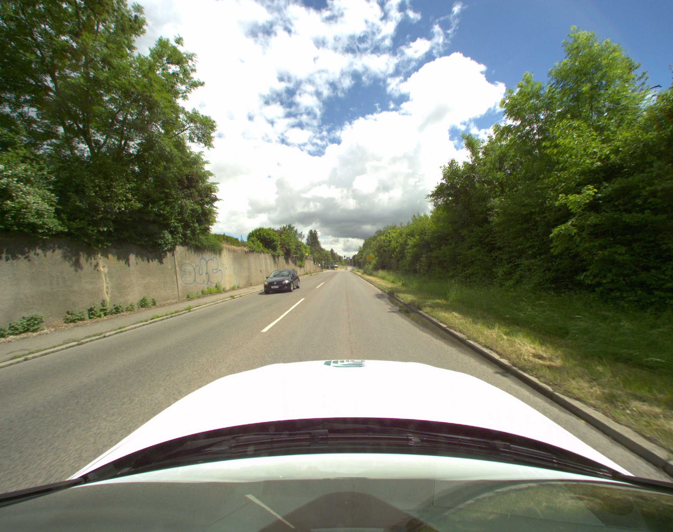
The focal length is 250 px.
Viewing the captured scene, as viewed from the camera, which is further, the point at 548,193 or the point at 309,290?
the point at 309,290

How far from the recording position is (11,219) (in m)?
6.30

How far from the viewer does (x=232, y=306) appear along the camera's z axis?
10.7 metres

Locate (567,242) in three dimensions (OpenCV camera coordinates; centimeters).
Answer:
(592, -56, 658)

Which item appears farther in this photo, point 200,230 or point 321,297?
point 200,230

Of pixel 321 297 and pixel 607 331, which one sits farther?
pixel 321 297

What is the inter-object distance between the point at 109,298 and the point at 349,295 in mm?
9529

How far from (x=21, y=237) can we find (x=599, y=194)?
14.8 metres

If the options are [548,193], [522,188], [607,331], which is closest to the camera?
[607,331]

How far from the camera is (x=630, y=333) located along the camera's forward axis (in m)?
3.96

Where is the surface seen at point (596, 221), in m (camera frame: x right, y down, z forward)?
(5.83, -0.96, 5.76)

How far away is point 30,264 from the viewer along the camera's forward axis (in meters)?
6.94

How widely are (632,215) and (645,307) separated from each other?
2.34 metres

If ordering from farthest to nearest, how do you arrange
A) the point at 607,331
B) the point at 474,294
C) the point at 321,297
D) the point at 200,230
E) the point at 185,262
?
1. the point at 200,230
2. the point at 185,262
3. the point at 321,297
4. the point at 474,294
5. the point at 607,331

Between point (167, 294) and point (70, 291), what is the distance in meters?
4.29

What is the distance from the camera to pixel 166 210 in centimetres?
1087

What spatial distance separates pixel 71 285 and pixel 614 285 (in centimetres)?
1499

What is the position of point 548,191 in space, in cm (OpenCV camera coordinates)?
(531, -183, 644)

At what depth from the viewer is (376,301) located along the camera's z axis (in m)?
10.7

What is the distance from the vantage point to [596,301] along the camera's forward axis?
6.78m

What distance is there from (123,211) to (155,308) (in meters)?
3.96

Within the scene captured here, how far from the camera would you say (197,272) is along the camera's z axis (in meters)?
14.7

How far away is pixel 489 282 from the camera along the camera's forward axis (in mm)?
11130
